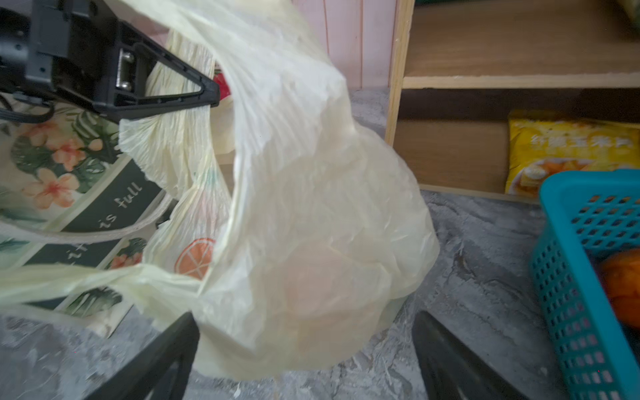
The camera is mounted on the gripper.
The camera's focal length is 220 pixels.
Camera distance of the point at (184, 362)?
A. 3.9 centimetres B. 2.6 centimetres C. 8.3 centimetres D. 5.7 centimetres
C. 8.3 centimetres
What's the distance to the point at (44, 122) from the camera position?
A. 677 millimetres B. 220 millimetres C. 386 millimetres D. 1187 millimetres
B. 220 millimetres
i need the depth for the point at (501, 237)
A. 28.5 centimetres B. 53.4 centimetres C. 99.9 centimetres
A. 28.5 centimetres
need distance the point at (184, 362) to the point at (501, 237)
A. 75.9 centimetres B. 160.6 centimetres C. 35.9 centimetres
C. 35.9 centimetres
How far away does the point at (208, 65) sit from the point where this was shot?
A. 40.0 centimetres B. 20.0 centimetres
B. 20.0 centimetres
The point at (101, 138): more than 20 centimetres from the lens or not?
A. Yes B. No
A. Yes
